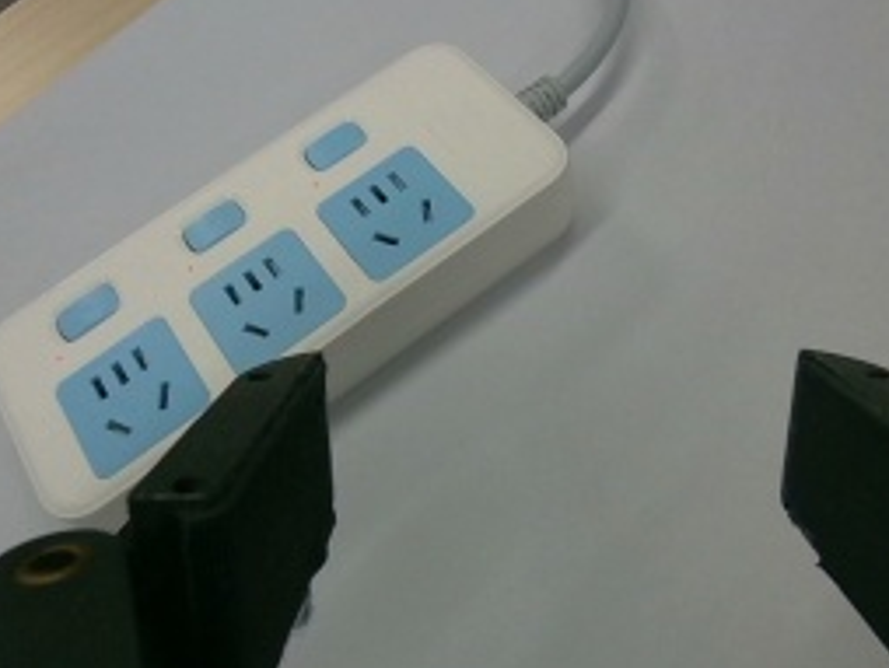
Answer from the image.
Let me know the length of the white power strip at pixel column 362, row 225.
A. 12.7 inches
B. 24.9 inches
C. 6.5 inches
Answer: C. 6.5 inches
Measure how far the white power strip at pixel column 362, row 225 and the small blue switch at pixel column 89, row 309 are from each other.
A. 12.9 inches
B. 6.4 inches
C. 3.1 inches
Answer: C. 3.1 inches
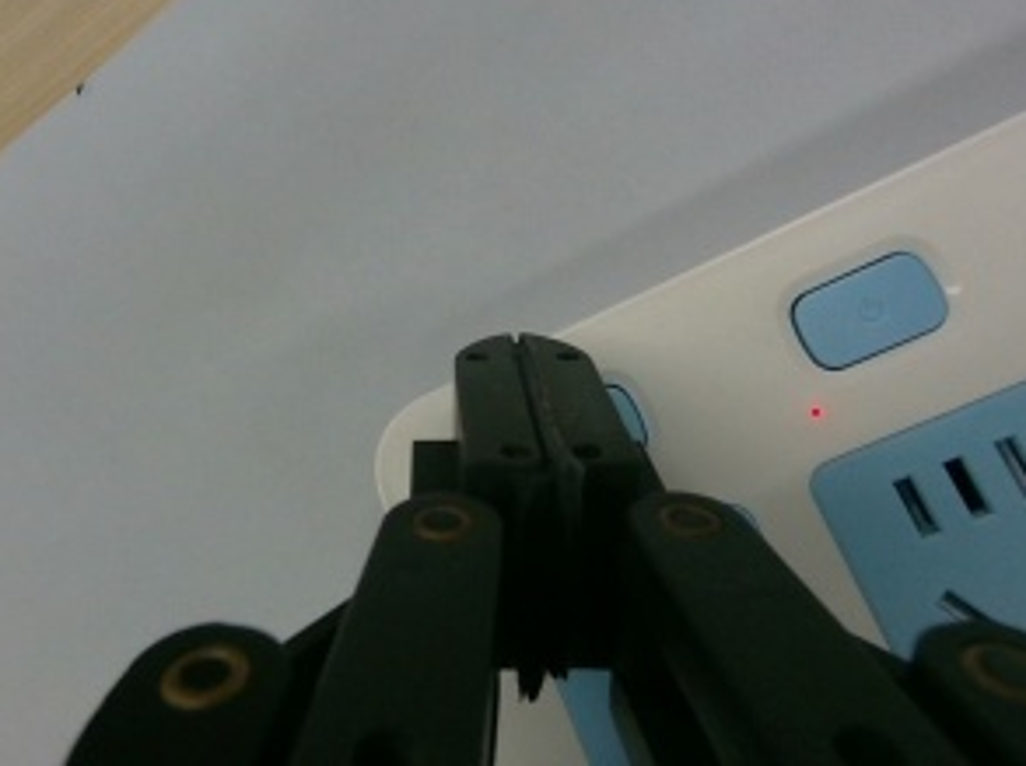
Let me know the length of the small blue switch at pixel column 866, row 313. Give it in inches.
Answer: 0.7 inches.
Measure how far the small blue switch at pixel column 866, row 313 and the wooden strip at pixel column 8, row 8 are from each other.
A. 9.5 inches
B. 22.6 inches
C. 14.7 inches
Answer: A. 9.5 inches
